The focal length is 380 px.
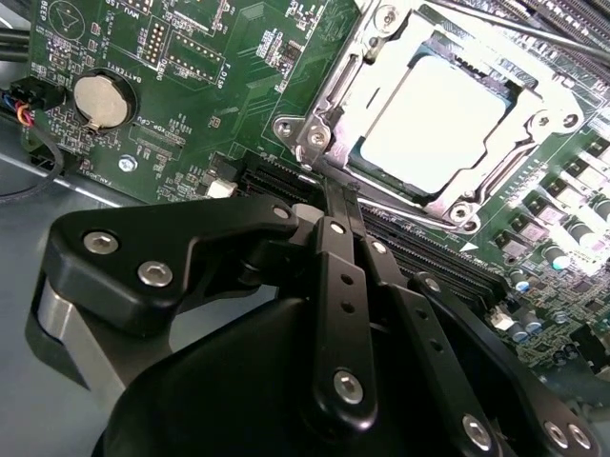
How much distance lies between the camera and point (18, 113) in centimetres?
12.9

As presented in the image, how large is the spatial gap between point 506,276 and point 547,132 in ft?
0.25

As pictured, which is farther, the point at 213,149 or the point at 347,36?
the point at 213,149

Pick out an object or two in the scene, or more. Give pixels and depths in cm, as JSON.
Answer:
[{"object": "cpu cover", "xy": [457, 200], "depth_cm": 15.9}, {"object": "round coin battery", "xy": [100, 100], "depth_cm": 14.0}, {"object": "green motherboard", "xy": [192, 86], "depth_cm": 14.2}]

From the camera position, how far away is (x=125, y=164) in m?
0.16

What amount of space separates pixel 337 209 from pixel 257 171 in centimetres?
3.9

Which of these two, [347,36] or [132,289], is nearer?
[132,289]

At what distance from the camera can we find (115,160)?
0.528ft

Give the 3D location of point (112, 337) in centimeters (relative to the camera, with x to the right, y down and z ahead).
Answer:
(-3.4, 2.0, 6.6)

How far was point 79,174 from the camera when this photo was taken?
166mm

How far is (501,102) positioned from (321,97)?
0.210 ft

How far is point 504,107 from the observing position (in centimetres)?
13.4

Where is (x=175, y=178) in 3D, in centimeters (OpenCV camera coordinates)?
(-5.6, -2.1, 16.5)

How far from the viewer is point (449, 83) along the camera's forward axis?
0.423ft

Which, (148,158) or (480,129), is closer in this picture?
(480,129)

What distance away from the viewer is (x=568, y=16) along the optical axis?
4.82 inches

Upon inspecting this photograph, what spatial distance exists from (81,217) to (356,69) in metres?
0.10

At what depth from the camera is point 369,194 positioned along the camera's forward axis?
16.5 cm
